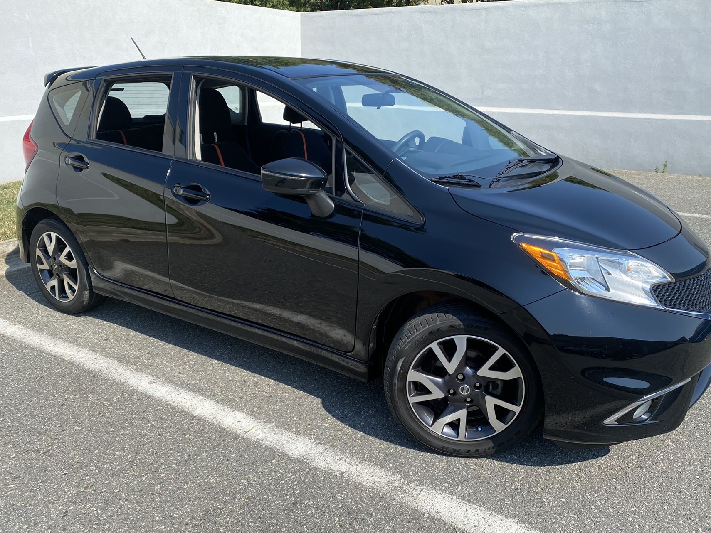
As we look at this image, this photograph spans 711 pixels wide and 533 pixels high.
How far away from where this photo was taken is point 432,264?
2685 mm

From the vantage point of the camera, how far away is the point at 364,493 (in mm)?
2636

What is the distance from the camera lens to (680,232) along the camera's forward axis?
303cm

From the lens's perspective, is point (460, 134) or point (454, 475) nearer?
point (454, 475)

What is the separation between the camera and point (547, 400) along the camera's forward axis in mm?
2607

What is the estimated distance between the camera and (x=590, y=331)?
2467mm

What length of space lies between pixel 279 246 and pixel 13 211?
4.68 meters

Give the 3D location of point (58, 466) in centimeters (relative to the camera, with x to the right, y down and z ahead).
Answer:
(-131, 88, 278)

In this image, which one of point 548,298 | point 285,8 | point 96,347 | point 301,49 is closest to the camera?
point 548,298

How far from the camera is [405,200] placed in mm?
2822

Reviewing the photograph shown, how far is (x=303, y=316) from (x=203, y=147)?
3.75 ft

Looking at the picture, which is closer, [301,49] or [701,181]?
[701,181]

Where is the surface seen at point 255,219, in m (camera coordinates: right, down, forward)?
(-0.50, -0.24, 3.17)

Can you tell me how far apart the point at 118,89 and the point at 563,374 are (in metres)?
3.19

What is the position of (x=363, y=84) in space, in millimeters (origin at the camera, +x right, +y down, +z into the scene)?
(46, -1049, 3666)

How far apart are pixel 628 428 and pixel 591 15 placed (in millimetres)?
8769

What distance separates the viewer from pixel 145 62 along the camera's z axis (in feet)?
12.7

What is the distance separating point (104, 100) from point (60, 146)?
1.41 feet

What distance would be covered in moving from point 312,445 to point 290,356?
93 centimetres

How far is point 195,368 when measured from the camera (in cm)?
367

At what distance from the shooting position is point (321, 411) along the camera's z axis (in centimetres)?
325

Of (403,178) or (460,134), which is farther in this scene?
(460,134)

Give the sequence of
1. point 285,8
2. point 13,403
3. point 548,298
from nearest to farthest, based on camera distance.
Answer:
point 548,298 → point 13,403 → point 285,8
